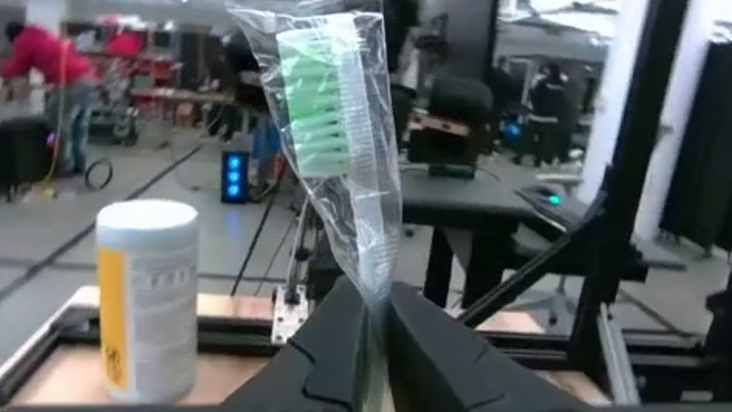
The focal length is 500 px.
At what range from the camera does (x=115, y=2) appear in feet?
14.825

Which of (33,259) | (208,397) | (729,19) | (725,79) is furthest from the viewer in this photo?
(729,19)

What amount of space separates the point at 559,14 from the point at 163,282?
4936mm

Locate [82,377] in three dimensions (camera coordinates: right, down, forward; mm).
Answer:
(-341, 206, 572)

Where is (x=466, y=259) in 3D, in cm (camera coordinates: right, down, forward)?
(22.1, 11.9, 113.3)

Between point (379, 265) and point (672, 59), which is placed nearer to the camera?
point (379, 265)

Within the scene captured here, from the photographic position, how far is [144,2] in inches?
180.32

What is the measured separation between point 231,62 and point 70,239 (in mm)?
3492

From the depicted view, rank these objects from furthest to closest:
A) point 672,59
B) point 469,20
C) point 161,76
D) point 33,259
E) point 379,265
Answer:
point 161,76 > point 33,259 > point 469,20 > point 672,59 > point 379,265

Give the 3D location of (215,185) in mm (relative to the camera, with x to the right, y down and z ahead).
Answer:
(-1496, -206, 4885)

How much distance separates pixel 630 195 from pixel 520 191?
55.3cm

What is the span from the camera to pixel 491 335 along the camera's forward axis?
0.761 metres

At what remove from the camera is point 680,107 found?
3869 mm

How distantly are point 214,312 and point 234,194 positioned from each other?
12.344 feet

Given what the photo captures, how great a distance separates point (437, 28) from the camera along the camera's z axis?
1.247m

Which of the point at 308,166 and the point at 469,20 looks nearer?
the point at 308,166

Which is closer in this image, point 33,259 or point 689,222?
point 33,259

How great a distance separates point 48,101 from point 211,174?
1.618 meters

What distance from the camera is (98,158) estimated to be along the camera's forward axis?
5.048m

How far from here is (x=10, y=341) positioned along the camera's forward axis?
204.5 centimetres

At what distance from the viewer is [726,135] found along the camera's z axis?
360.7 centimetres

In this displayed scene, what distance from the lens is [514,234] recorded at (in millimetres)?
1104

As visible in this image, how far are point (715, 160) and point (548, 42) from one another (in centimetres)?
174.4
